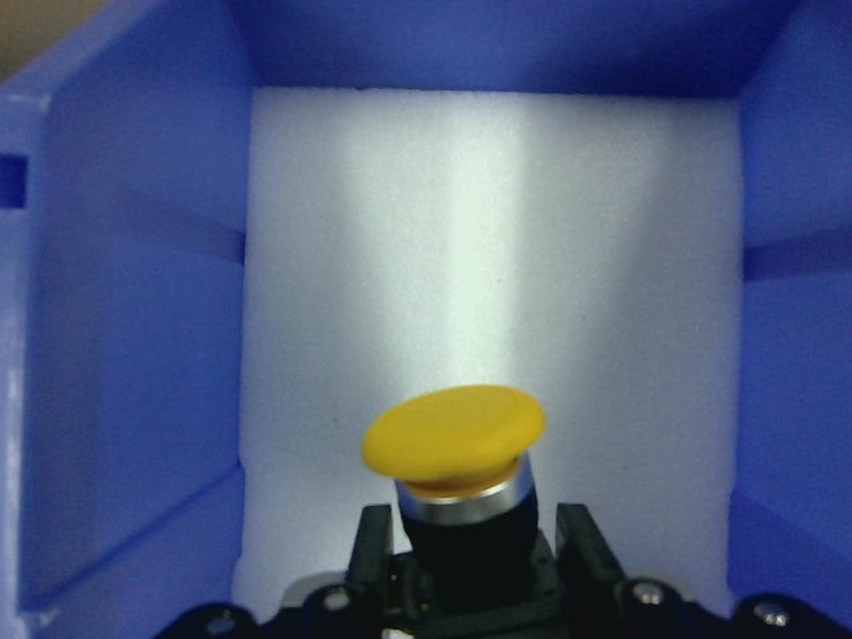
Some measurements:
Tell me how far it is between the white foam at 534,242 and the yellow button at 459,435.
From the white foam at 534,242 to the yellow button at 459,435 it is 10.8cm.
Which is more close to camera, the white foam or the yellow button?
For the white foam versus the yellow button, closer to the camera is the yellow button.
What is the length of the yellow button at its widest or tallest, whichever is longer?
The longest visible dimension of the yellow button is 4.0cm.
